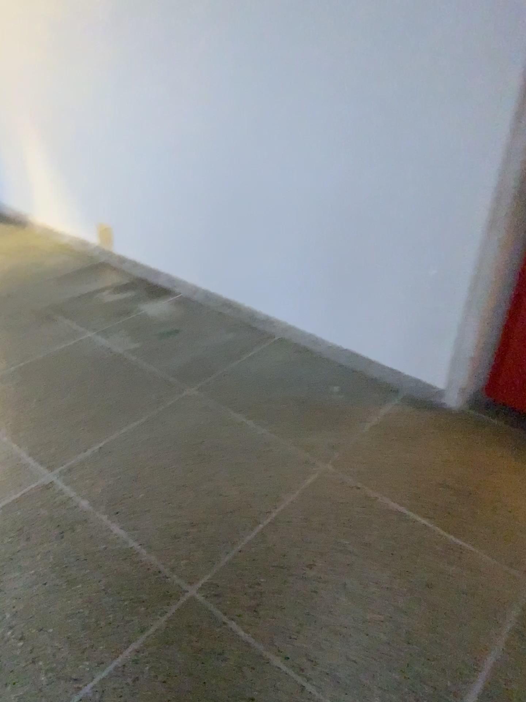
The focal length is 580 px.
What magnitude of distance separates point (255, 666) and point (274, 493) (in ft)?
1.97

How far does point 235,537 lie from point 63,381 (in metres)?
1.11

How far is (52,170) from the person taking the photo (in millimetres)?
3607

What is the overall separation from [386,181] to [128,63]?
150 cm

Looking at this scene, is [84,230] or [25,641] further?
[84,230]

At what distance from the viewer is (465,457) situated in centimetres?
217

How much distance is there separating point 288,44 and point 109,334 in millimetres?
1516

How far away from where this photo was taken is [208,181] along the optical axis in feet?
9.26

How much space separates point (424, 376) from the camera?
244cm

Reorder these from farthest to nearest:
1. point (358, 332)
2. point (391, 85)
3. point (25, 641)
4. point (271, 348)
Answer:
point (271, 348) → point (358, 332) → point (391, 85) → point (25, 641)

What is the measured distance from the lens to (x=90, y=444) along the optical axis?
214 centimetres

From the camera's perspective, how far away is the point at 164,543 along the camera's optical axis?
5.81 ft

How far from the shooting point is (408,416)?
2.37 meters

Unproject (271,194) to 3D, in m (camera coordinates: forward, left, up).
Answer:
(2.61, -0.04, 0.67)

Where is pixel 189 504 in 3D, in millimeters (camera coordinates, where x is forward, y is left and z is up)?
(1911, 240, -530)

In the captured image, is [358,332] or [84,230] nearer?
[358,332]

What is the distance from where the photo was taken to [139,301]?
10.3 ft

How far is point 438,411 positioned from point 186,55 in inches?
75.8

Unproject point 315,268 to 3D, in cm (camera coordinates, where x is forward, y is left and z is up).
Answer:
(262, -24, 34)

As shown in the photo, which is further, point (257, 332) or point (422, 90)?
point (257, 332)

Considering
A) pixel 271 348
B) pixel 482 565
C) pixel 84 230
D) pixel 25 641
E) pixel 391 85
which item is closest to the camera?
pixel 25 641

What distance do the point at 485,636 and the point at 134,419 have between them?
1.40 m

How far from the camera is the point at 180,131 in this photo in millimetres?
2812
